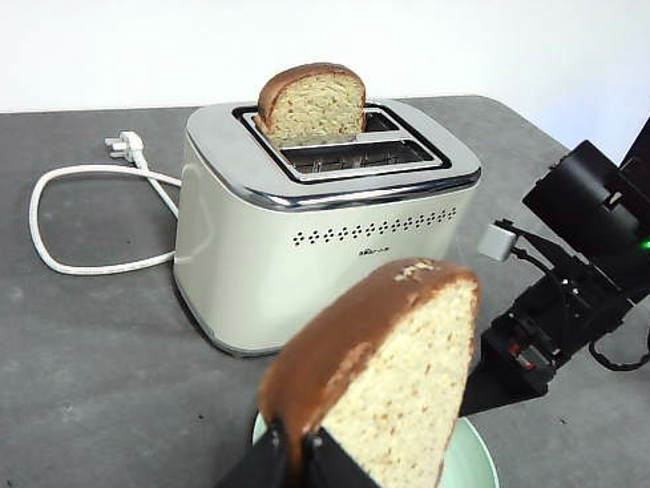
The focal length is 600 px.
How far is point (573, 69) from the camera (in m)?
1.292
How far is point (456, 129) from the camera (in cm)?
105.1
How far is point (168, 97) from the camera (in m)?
0.892
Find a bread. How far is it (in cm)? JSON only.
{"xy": [310, 103], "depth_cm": 50.4}
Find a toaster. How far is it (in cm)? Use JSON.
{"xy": [281, 226], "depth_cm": 44.0}
